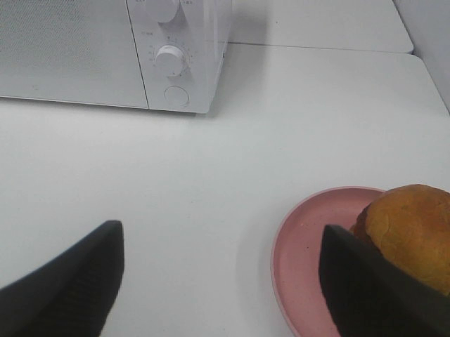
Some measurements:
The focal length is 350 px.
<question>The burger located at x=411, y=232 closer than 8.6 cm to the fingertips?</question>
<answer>no</answer>
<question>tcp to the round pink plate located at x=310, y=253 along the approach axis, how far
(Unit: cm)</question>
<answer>Depth-wise, along the approach, the round pink plate located at x=310, y=253 lies in front of the fingers by 21.0 cm.</answer>
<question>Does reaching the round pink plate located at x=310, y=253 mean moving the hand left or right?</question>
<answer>With the gripper as reference, the round pink plate located at x=310, y=253 sits to the right.</answer>
